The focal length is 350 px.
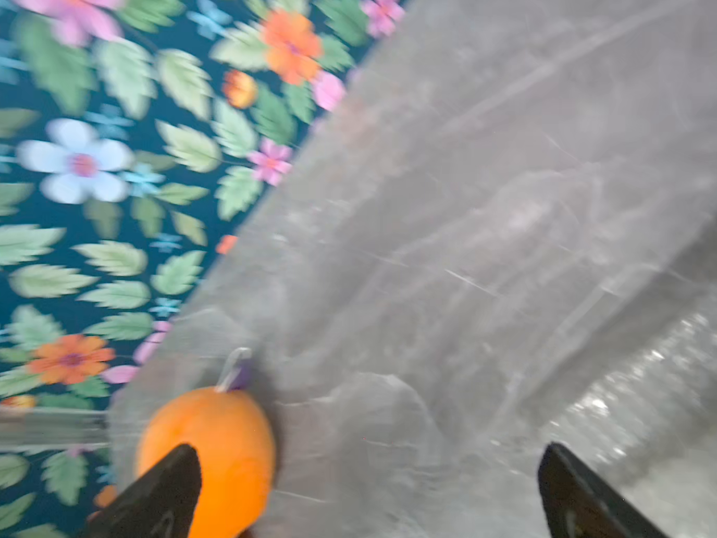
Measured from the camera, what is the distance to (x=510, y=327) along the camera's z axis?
0.861ft

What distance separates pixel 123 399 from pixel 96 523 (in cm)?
59.6

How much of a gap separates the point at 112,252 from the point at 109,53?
0.220 metres

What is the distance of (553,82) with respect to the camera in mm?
310

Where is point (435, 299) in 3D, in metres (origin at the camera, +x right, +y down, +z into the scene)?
(0.069, 0.025, 0.306)

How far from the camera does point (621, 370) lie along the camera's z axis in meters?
0.215

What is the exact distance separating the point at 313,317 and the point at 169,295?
0.907 ft

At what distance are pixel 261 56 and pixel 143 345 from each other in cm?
43.0

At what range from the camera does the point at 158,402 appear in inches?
19.53

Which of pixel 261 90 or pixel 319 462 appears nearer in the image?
pixel 319 462

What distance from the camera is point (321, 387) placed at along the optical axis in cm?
34.7

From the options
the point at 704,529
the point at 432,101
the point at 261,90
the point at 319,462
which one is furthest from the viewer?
the point at 261,90

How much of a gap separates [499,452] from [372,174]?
289 millimetres

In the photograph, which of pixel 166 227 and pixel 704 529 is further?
pixel 166 227

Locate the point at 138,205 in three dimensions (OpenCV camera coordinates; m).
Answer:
(-0.274, -0.075, 0.451)

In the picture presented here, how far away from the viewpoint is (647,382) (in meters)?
0.206

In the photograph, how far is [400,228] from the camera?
356 mm

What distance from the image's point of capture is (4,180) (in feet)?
1.223

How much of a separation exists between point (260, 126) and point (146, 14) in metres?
0.155

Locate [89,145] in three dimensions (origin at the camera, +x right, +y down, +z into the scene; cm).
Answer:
(-29.1, -12.7, 39.4)

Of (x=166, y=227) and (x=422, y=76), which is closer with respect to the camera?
(x=422, y=76)

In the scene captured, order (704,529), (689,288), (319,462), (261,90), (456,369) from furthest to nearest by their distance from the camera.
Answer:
(261,90) > (319,462) > (456,369) > (689,288) > (704,529)

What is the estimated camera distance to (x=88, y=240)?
17.39 inches
